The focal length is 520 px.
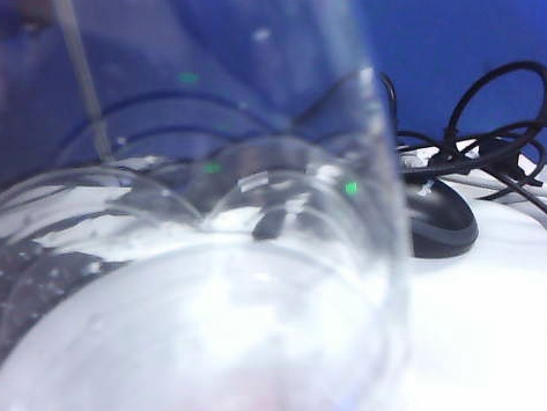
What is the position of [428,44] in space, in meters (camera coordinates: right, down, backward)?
(0.136, -0.141, -0.459)

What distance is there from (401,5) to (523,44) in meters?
0.107

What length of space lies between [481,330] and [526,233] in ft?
0.291

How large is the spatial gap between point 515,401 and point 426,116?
1.040ft

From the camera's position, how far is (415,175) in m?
0.297

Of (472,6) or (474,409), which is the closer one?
(474,409)

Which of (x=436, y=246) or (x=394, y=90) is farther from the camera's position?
(x=394, y=90)

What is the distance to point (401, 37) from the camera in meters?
0.470

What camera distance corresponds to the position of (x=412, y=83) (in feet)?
1.574

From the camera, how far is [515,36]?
0.419 meters

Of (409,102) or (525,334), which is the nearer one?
(525,334)

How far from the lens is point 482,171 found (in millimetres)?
385

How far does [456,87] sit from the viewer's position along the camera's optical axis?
459mm

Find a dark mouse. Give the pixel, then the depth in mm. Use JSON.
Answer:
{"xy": [437, 225], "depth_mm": 279}

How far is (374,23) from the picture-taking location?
48.0 cm

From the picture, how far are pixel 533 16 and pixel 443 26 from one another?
70 millimetres

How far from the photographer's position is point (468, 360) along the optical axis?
23.4cm

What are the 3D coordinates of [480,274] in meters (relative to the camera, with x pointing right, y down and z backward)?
(0.111, 0.037, -0.283)

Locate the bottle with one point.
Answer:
[187, 263]
